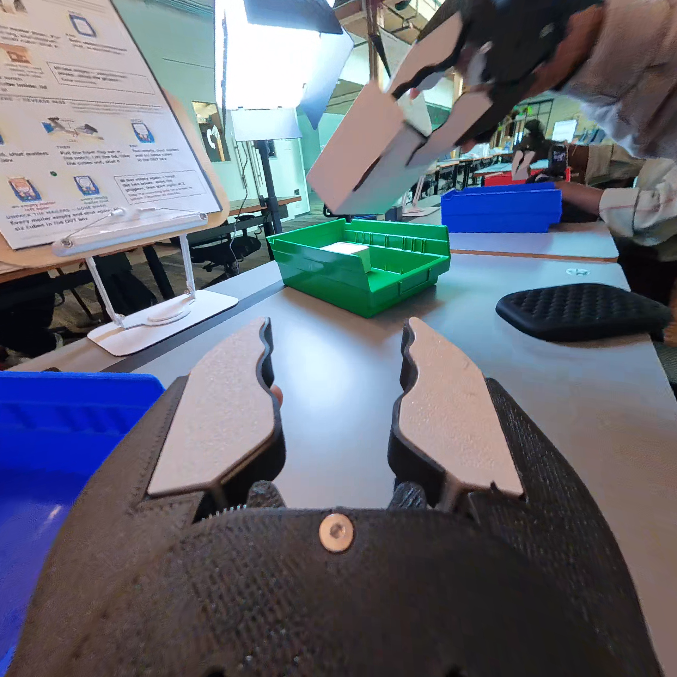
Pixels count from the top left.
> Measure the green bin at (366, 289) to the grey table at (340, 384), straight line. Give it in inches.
approx. 6.2 in
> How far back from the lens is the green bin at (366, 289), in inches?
approx. 16.2 in
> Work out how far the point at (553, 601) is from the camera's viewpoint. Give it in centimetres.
approx. 4.3 cm
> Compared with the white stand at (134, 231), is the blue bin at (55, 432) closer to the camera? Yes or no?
yes
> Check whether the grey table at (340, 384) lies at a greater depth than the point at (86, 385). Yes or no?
yes
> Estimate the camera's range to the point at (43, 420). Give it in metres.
approx. 0.225 m
